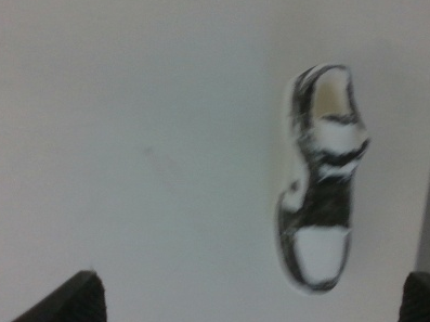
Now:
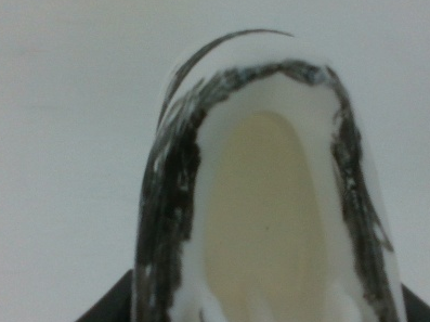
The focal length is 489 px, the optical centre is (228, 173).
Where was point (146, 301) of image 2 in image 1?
on the gripper
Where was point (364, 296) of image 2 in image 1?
on the gripper
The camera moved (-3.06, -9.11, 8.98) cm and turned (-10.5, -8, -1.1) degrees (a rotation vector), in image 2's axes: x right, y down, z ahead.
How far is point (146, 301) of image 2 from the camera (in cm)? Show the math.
Match in image 1: it moves with the camera, so can't triangulate
Depth: about 10.2 cm
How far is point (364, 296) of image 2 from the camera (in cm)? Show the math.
Match in image 1: it moves with the camera, so can't triangulate
Depth: about 11.1 cm
